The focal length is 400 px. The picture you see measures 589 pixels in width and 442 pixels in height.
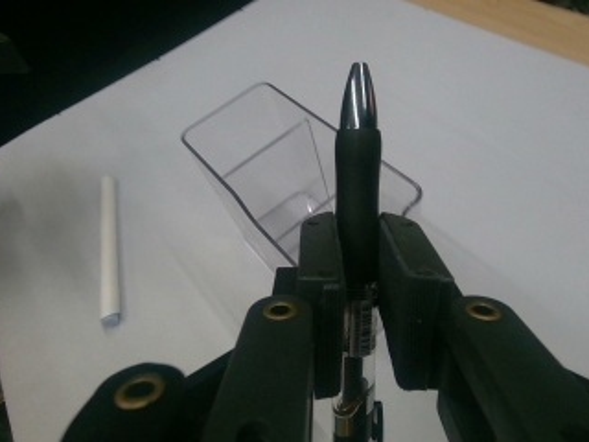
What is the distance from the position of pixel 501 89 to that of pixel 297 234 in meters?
0.219

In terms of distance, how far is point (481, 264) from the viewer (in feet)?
0.822

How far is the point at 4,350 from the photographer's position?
29.5 centimetres

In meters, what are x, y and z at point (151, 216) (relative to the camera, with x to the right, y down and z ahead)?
(-0.119, -0.004, 0.341)

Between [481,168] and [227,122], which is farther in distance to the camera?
[481,168]

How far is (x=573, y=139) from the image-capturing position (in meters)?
0.289

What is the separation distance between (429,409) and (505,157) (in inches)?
7.54

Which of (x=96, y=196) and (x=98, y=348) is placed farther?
(x=96, y=196)

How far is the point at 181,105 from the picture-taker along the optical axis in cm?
42.5

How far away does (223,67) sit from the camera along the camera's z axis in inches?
17.73

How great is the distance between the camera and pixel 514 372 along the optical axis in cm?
5.2

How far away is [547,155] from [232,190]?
237 millimetres

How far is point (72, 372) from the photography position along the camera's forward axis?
10.71 inches

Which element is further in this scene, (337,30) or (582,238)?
(337,30)

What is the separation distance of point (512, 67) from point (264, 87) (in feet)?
0.814

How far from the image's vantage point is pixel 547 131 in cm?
29.8

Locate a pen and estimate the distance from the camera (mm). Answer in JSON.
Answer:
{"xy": [358, 174], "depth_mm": 82}

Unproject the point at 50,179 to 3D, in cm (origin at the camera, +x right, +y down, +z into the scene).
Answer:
(-23.7, -4.0, 39.8)
